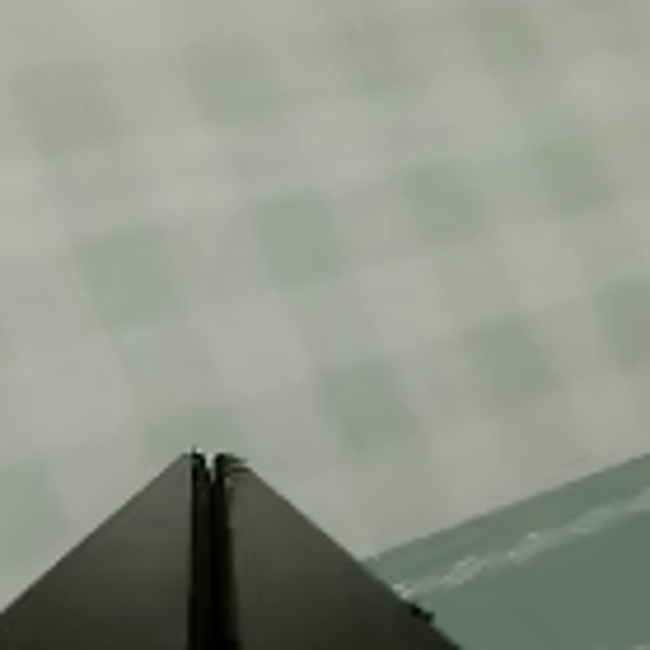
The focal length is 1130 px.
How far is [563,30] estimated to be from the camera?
0.56 meters

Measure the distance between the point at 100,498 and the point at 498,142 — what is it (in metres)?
0.25

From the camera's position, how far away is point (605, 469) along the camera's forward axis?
1.694 ft

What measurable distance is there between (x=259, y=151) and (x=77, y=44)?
87 millimetres

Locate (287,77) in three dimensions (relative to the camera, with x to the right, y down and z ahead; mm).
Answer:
(-16, -107, 485)

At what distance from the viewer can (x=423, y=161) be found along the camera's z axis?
19.92 inches

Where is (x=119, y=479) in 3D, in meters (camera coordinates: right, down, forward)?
(-0.077, 0.058, 0.418)

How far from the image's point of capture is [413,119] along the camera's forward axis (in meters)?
0.51

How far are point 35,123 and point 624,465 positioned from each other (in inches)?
11.78

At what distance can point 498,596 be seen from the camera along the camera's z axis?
47.7 cm

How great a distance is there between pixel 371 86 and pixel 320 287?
0.10 metres

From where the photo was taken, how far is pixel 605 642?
19.41 inches

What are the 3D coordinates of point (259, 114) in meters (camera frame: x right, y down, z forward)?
(-0.028, -0.089, 0.475)

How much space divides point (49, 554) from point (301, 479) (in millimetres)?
105

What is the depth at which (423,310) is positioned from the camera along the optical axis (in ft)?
1.61

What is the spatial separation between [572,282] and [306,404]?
0.15m

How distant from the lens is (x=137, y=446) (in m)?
0.42

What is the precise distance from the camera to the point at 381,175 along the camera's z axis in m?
0.49
